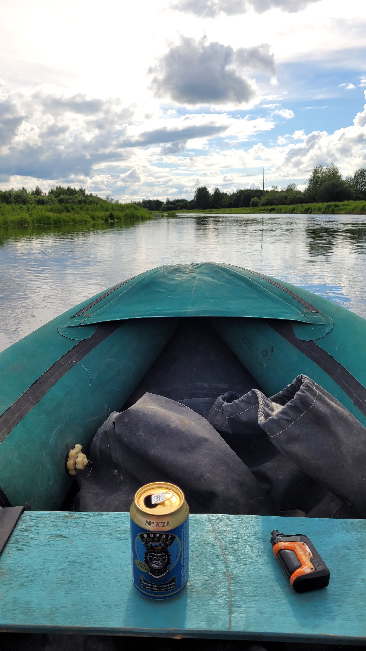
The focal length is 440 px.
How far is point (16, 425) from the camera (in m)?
0.905
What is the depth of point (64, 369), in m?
1.094
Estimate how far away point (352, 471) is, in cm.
66.8
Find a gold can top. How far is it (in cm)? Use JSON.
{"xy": [159, 498], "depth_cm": 50.0}
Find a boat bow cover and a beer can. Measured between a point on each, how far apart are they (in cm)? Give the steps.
Boat bow cover: at (197, 295), depth ≈ 129.2 cm
Beer can: at (159, 540), depth ≈ 48.5 cm
Offset across the image ≈ 32.8 cm
Depth offset = 129.2 - 48.5 = 80.7 cm
Total distance = √(offset across the image² + depth offset²) = √(32.8² + 80.7²) = 87.1 cm
